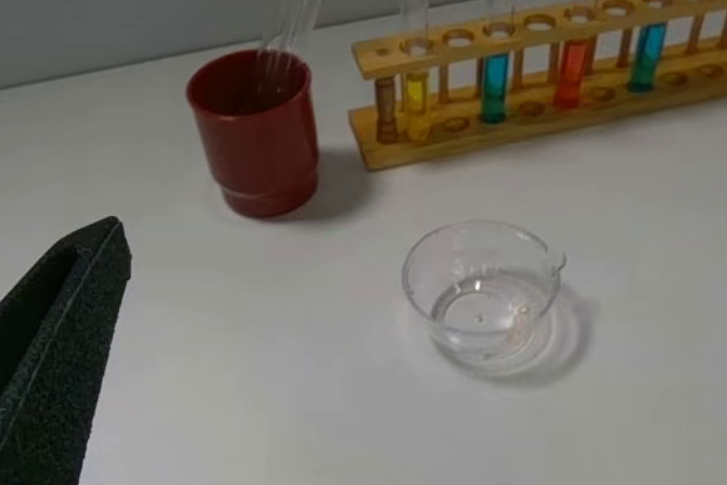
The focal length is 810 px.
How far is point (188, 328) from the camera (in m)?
0.488
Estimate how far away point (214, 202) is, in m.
0.563
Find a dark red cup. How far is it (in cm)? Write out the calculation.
Position in the image: (259, 126)
Endpoints: (237, 52), (289, 210)
Apparent span = √((289 − 237)² + (210 − 52)²) = 166 px
Physical span ≈ 11.2 cm
Distance = focal length × physical span ÷ apparent span = 810 × 11.2 ÷ 166 = 54.7 cm
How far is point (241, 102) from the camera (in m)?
0.561
